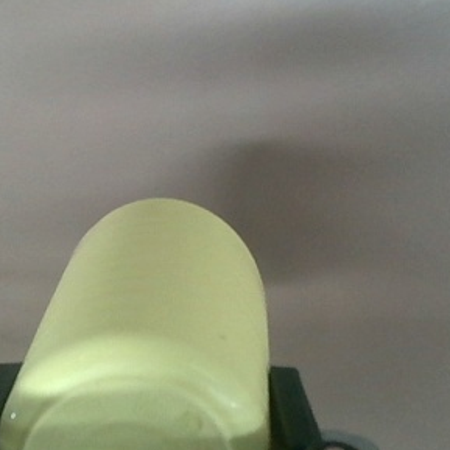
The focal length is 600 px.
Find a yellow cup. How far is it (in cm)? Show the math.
Pixel: (133, 438)
Endpoints: (21, 372), (265, 372)
Apparent size = 265 - 21 = 244 px
Physical size ≈ 5.3 cm
Distance from the camera = focal length * physical size / apparent size = 600 * 5.3 / 244 = 13.0 cm
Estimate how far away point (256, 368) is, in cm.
13.4
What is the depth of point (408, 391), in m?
0.355
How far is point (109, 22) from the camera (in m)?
0.331
